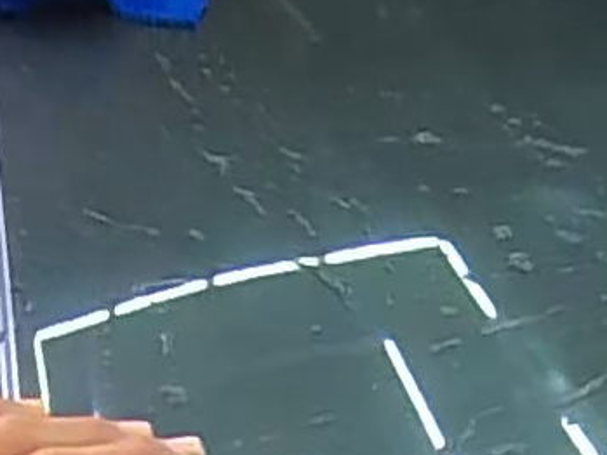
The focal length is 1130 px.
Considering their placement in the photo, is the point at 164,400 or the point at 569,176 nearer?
the point at 164,400

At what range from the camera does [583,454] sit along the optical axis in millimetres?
421

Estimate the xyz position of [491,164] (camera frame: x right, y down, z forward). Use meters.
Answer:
(0.093, -0.032, 0.573)

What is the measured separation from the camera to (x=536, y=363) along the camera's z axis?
462 millimetres

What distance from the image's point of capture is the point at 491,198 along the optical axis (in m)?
0.549

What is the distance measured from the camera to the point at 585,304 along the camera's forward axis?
492 mm

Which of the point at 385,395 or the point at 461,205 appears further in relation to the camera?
the point at 461,205

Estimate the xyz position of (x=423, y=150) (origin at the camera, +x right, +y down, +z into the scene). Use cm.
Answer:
(6.1, -4.0, 58.2)

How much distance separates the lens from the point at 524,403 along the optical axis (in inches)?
17.51

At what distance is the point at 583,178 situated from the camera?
57.8cm

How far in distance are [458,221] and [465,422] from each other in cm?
13.5

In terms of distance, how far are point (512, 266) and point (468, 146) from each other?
8.9 centimetres

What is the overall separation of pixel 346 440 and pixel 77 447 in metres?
0.103

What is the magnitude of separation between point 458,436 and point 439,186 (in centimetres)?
16.6

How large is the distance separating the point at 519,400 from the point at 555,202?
13.2 centimetres

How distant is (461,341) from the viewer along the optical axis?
0.467 m

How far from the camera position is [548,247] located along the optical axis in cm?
51.8

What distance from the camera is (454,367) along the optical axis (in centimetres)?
45.6

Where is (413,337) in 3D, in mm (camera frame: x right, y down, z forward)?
(44, 45, 471)

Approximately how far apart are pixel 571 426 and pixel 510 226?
0.123 meters
